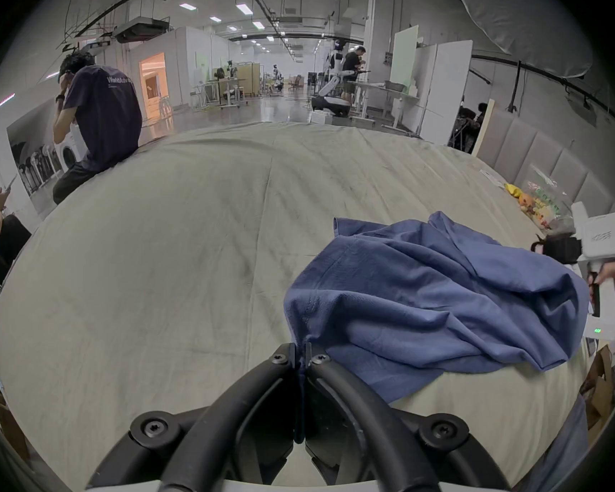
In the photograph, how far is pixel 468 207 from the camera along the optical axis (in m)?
0.40

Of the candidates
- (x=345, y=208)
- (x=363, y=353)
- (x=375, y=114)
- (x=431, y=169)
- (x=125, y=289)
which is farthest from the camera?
(x=375, y=114)

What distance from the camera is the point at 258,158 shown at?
46.2 centimetres

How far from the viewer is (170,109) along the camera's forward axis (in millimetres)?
4125

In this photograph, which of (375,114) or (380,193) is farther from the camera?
(375,114)

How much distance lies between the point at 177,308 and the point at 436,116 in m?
3.47

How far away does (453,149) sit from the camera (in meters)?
0.87

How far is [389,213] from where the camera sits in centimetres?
33.2

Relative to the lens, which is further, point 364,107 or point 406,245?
point 364,107

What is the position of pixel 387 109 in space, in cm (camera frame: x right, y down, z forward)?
(193.1, -329.1, 397.2)

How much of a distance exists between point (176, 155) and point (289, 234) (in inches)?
20.62

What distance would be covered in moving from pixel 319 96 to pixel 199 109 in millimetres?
3370

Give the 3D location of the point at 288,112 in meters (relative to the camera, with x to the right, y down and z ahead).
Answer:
(-0.343, -2.549, 3.371)

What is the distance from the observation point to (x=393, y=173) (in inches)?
18.08

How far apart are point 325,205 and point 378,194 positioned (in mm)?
119

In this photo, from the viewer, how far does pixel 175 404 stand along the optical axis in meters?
0.12

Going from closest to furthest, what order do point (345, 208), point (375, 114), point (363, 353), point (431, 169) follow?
point (363, 353) → point (345, 208) → point (431, 169) → point (375, 114)

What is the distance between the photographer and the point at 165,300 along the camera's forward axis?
7.46 inches

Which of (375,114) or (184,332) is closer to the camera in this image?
(184,332)

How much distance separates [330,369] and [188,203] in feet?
1.18

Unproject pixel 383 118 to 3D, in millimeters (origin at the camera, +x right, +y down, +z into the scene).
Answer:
(1669, -2809, 3739)

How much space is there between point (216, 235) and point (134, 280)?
13.4 cm

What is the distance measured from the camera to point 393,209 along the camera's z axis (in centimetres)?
34.1
